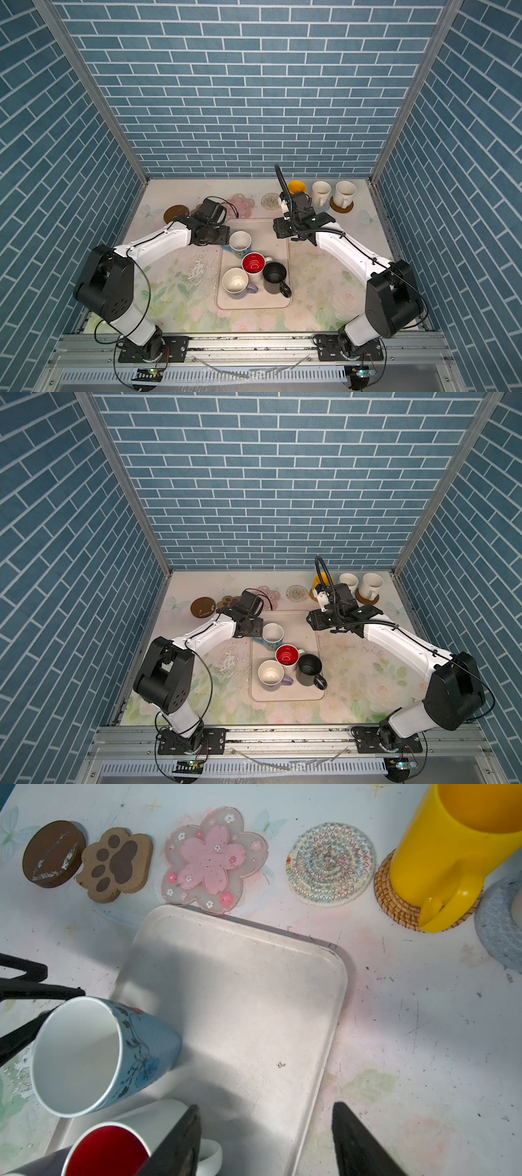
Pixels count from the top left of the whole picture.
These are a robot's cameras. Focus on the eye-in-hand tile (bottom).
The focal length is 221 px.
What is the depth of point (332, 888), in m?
0.266
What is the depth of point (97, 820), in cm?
36.8
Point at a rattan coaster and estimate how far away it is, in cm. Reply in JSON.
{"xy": [394, 903], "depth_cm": 24.9}
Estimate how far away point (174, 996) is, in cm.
27.8
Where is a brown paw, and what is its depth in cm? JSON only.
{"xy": [115, 865], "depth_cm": 33.3}
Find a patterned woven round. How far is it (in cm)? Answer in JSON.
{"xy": [332, 864], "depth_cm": 27.2}
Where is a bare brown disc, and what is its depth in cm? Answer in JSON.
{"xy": [54, 853], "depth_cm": 35.2}
